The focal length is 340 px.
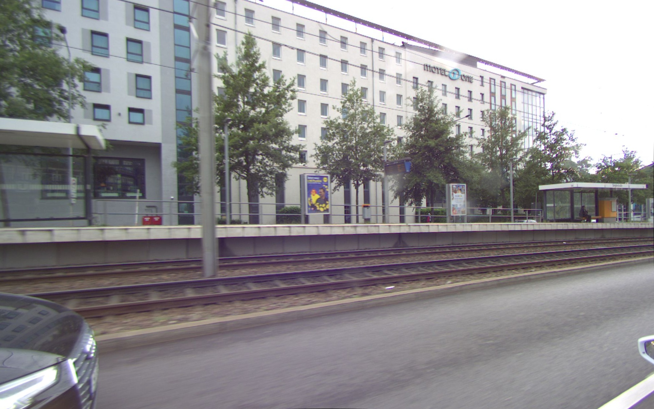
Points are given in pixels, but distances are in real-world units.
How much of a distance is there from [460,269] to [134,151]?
101ft

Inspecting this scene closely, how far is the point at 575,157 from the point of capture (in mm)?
42413

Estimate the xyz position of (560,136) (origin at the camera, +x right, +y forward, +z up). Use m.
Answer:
(29.59, 42.90, 8.60)

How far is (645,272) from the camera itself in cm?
812

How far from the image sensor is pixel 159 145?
3070 cm

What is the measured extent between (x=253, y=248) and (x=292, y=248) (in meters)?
1.57

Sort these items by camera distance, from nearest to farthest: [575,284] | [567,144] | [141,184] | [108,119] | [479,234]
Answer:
[575,284]
[479,234]
[108,119]
[141,184]
[567,144]

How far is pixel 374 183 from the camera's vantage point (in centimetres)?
4182

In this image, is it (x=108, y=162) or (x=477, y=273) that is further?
(x=108, y=162)

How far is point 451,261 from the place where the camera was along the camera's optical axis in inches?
429

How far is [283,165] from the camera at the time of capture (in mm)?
29647

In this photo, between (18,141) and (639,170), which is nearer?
(18,141)

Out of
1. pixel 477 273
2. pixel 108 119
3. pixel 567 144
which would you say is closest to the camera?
pixel 477 273

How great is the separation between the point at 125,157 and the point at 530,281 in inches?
1291

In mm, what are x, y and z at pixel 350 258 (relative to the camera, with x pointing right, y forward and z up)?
(723, 11515, -1700)

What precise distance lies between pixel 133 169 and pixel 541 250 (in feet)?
104

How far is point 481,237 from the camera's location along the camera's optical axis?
1924 cm

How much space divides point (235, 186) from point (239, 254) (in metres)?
21.6

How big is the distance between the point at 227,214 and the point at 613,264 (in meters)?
13.2

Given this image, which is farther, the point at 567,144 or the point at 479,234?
the point at 567,144

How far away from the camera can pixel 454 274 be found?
854 cm

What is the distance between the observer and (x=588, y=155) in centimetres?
4221

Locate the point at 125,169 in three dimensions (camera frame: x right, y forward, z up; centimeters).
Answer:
(-1836, 3017, 327)
